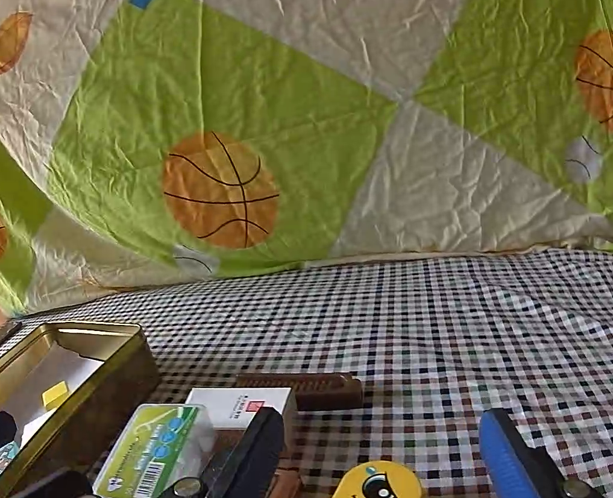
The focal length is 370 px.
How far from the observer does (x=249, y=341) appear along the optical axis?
34.8 centimetres

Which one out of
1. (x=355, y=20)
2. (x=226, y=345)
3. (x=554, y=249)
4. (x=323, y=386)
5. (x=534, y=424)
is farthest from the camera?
(x=554, y=249)

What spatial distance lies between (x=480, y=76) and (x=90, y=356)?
0.55 m

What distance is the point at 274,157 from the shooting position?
0.44 meters

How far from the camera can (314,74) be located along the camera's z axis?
1.346ft

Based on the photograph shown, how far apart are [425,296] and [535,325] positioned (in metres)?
0.12

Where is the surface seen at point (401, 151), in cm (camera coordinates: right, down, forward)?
(10.8, -12.0, 42.6)

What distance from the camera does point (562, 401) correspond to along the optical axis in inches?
7.35

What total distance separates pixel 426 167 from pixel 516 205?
0.424 ft

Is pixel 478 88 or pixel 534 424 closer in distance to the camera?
pixel 534 424

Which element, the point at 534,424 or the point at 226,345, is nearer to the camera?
the point at 534,424

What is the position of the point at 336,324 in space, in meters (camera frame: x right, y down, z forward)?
(0.029, 0.073, 0.352)

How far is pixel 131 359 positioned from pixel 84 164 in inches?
13.37

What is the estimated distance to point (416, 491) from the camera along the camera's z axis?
128mm

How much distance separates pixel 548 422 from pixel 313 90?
408 millimetres

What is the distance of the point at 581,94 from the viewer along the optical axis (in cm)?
36.5

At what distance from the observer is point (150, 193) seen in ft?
1.54

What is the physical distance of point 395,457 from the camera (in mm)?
183

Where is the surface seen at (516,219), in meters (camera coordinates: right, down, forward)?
(0.268, -0.048, 0.426)

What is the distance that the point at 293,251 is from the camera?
482mm

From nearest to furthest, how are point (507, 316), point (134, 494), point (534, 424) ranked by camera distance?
point (134, 494), point (534, 424), point (507, 316)

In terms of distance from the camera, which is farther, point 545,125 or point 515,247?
point 515,247

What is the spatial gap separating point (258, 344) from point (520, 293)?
0.27 metres
